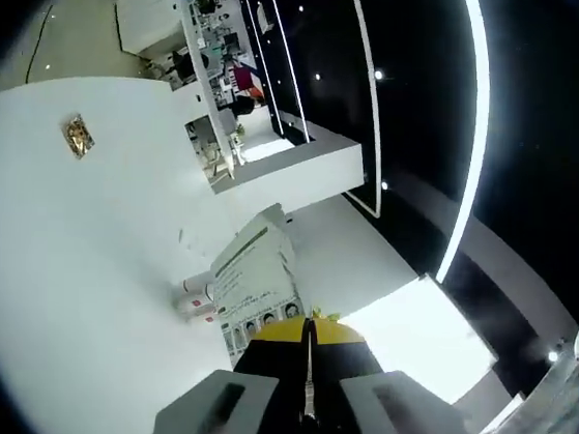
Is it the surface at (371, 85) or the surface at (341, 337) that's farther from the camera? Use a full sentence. In this photo, of the surface at (371, 85) and the surface at (341, 337), the more distant one is the surface at (371, 85).
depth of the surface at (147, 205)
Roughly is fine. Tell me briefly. The surface at (147, 205) sits 0.4 m from the camera.
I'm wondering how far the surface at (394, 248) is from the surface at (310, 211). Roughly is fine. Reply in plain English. Straight-line distance, the surface at (310, 211) to the surface at (394, 248): 1.6 m.
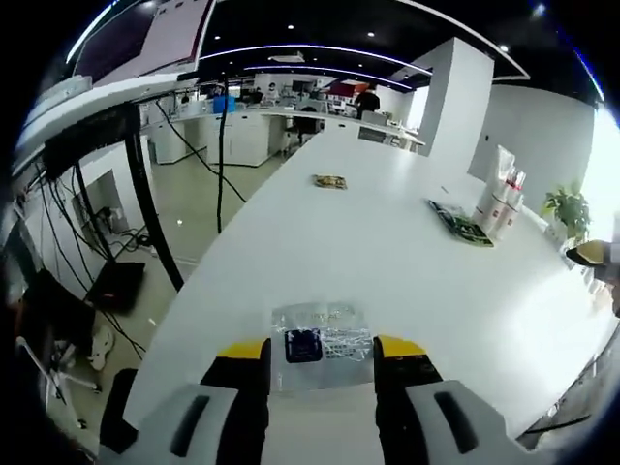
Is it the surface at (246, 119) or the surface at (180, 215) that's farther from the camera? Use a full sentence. In this photo, of the surface at (246, 119) and the surface at (180, 215), the more distant one is the surface at (246, 119).
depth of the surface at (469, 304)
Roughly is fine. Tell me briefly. The surface at (469, 304) sits 0.2 m from the camera.
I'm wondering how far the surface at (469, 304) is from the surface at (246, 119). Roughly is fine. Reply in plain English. Straight-line distance, the surface at (246, 119) to the surface at (469, 304): 2.6 m.
